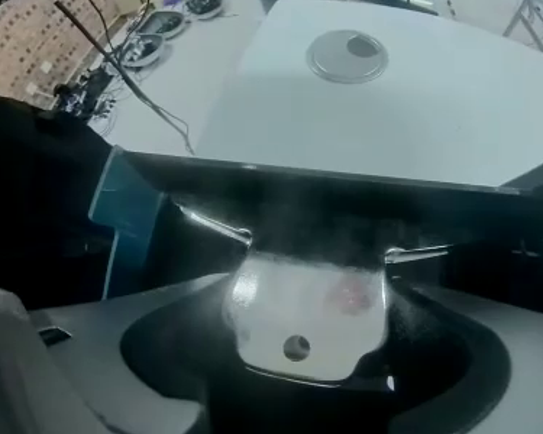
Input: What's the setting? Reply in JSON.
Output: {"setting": "indoor room", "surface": "white tabletop"}
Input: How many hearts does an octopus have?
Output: An octopus has three hearts.
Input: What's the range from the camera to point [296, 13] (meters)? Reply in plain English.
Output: 0.17 m or so.
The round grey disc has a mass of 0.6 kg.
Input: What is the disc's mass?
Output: The disc's mass is 0.6 kg.
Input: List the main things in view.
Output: White surface, round grey disc, cables, bowl-like containers, shiny plate, brick-patterned wall
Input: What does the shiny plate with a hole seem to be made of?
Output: It seems to be made of metal or glossy plastic.
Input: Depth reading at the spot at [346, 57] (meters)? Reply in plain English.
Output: The camera is 0.15 m from the spot at [346, 57].
